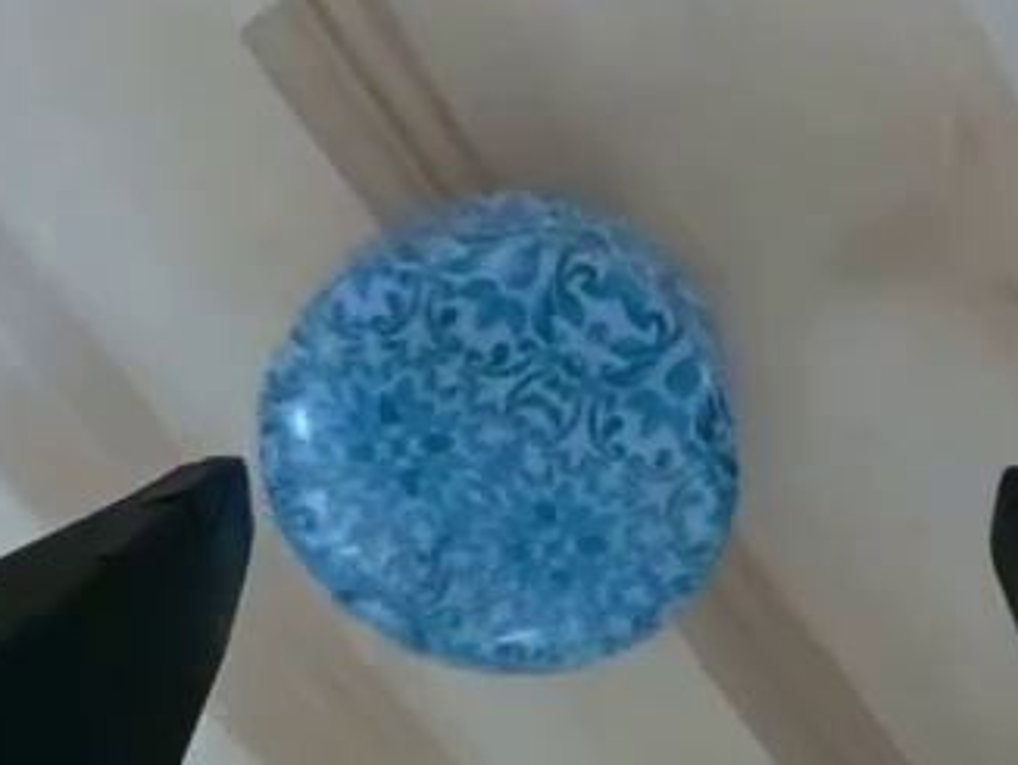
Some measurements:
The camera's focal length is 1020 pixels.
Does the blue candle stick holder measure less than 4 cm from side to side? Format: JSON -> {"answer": false}
